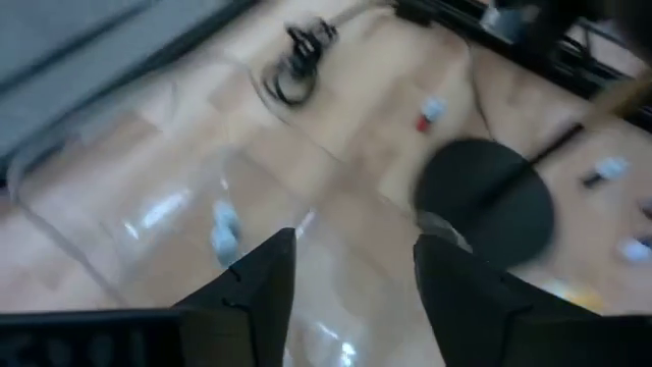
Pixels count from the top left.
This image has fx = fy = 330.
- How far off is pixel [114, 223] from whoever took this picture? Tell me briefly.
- I'd estimate 0.283 metres.
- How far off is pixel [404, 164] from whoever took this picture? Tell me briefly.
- I'd estimate 0.367 metres.
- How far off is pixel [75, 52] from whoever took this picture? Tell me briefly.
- I'd estimate 0.360 metres.
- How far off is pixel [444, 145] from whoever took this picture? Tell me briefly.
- I'd estimate 0.354 metres.
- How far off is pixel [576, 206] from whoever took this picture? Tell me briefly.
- I'd estimate 0.381 metres.
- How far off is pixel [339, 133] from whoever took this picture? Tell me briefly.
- I'd estimate 0.373 metres.
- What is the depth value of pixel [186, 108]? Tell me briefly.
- Roughly 0.350 metres.
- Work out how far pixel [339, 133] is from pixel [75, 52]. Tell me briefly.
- About 0.305 metres apart.
